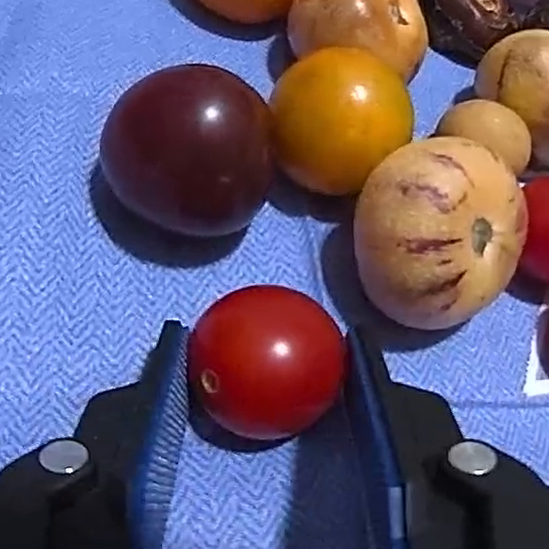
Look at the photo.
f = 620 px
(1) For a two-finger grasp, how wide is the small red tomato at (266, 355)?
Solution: 0.028 m.
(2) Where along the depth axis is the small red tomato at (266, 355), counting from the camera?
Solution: 0.101 m.
